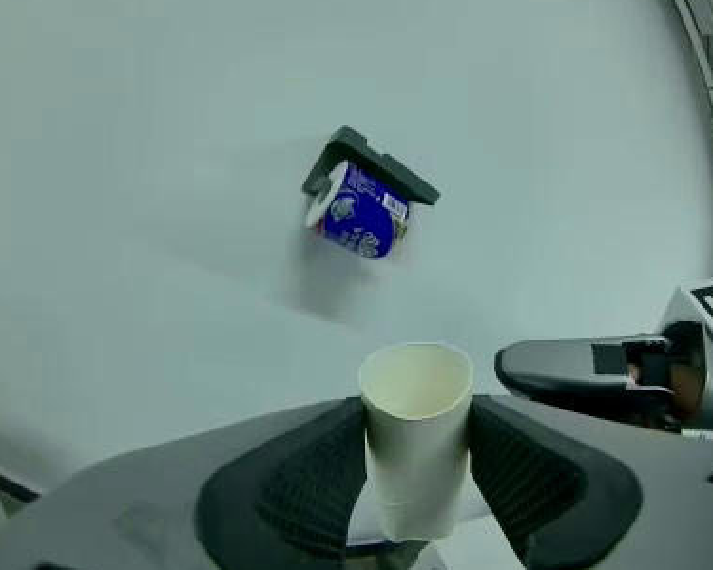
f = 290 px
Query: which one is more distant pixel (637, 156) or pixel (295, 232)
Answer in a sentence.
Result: Of pixel (637, 156) and pixel (295, 232), the more remote from the camera is pixel (637, 156).
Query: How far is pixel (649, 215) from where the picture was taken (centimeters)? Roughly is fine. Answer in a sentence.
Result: The picture puts pixel (649, 215) at a depth of 73cm.
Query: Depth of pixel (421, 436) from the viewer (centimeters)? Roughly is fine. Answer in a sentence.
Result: Pixel (421, 436) is at a depth of 10cm.
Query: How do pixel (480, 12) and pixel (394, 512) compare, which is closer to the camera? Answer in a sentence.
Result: Checking pixel (480, 12) against pixel (394, 512), the one with less depth is pixel (394, 512).
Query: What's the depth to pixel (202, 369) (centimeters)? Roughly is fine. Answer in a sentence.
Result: The depth of pixel (202, 369) is 48cm.
